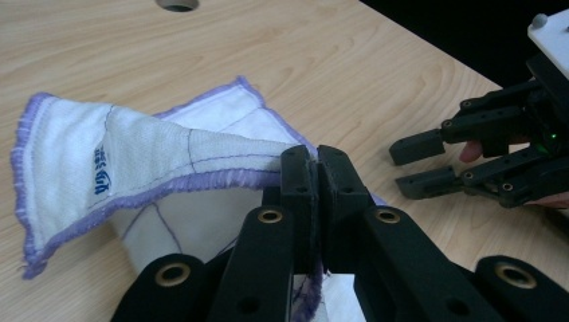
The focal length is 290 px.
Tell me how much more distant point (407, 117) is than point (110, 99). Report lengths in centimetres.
It's 6.1 centimeters deeper.
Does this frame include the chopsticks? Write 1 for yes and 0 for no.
0
